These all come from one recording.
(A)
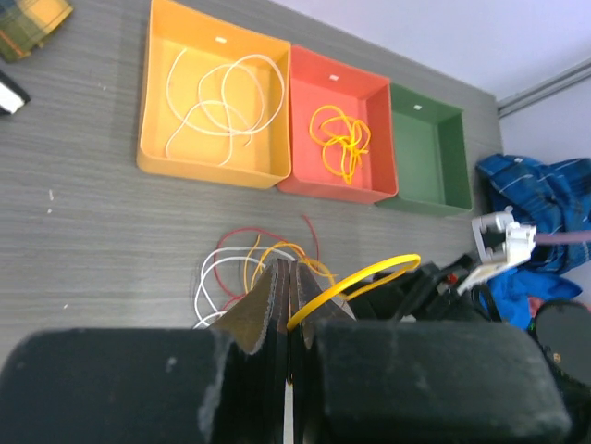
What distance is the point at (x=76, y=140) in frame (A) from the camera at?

408 mm

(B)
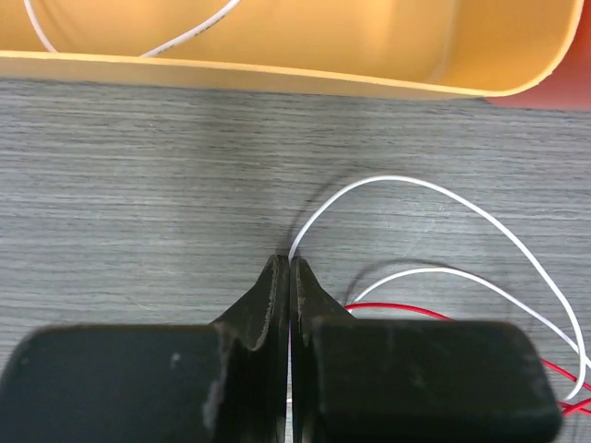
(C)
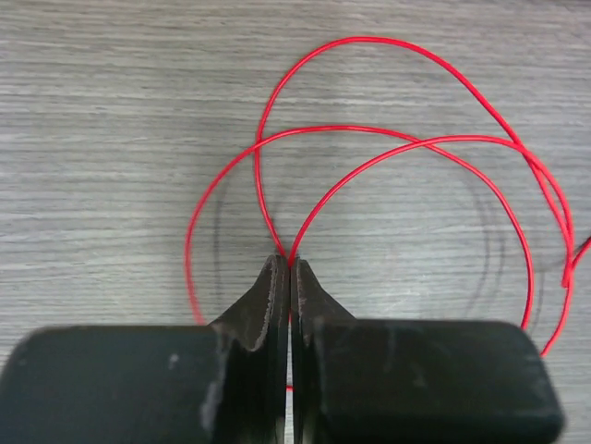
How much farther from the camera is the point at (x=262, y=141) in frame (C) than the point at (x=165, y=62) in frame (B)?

67 mm

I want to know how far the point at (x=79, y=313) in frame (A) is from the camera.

377 mm

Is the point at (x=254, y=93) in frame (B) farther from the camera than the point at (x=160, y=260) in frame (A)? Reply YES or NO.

NO

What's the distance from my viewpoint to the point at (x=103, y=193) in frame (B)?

143 mm

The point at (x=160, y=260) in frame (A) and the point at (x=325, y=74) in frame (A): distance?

369 mm

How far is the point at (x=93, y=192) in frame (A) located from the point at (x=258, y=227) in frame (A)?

203 mm

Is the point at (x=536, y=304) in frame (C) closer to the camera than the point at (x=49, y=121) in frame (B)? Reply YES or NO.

NO

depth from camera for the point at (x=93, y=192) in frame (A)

406 mm

